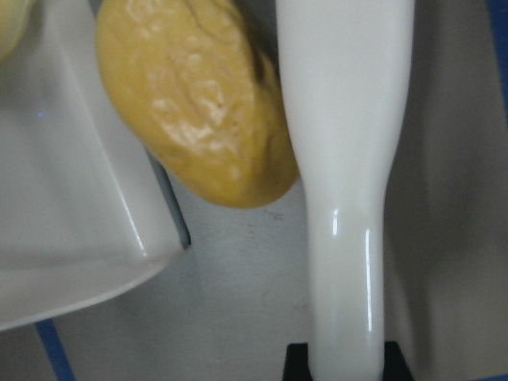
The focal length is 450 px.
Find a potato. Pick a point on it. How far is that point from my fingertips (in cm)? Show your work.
Where the fingertips would meet: at (342, 369), depth ≈ 16.0 cm
Potato: at (190, 83), depth ≈ 14.0 cm
Ahead = object depth − fingertip depth = 14.0 − 16.0 = -2.0 cm
Right of the fingertips ≈ -4.9 cm
Down from the fingertips ≈ -9.7 cm
Distance = √(ahead² + right² + down²) = √((-2.0)² + (-4.9)² + (-9.7)²) = 11.0 cm
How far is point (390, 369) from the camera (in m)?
0.137
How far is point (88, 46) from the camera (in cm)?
19.1
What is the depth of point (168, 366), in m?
0.222
